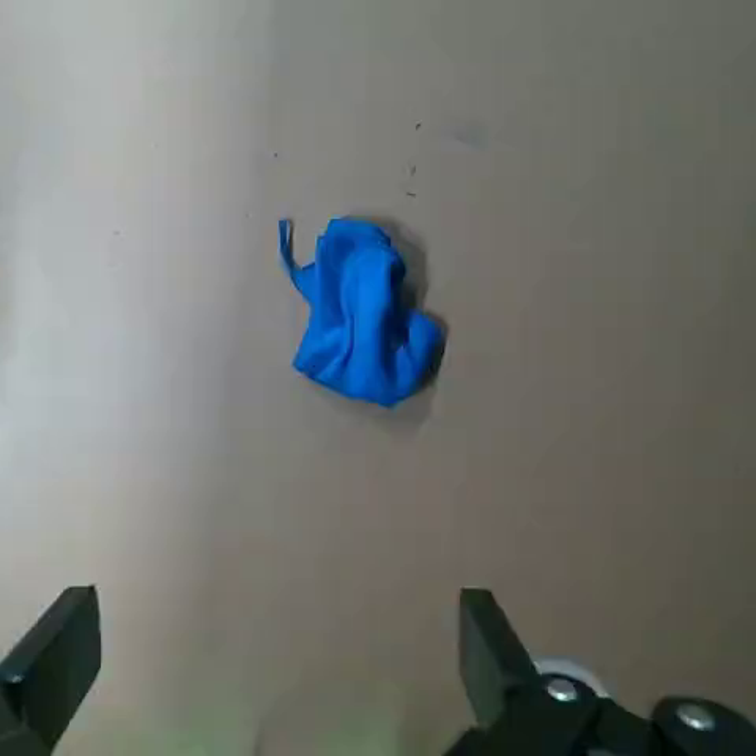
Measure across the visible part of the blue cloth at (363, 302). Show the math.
Real size ≈ 15.6 cm
Opposite edges: (353, 217), (375, 402)
Size in pixels = √((375 − 353)² + (402 − 217)²) = 186 px
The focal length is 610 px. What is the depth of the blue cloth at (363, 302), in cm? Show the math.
Distance from the camera = focal length × real size ÷ size in pixels = 610 × 15.6 ÷ 186 = 51.2 cm
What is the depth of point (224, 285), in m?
0.543
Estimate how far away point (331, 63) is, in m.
0.507
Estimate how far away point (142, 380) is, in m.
0.561
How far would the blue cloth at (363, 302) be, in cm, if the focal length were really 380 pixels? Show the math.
Distance from the camera = focal length × real size ÷ size in pixels = 380 × 15.6 ÷ 186 = 31.9 cm
